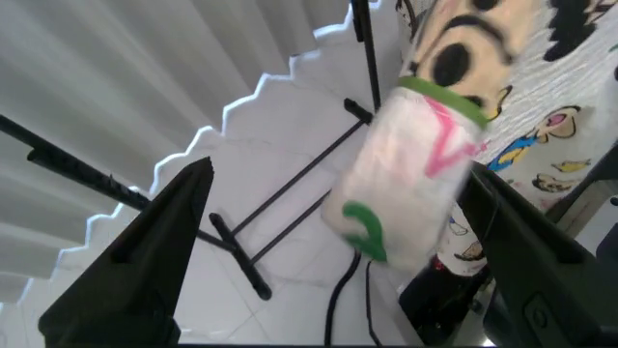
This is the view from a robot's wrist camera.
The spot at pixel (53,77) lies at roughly 0.953 m from the camera.
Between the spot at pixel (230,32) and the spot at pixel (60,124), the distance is 0.666 m.
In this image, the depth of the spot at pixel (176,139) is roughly 1.360 m.
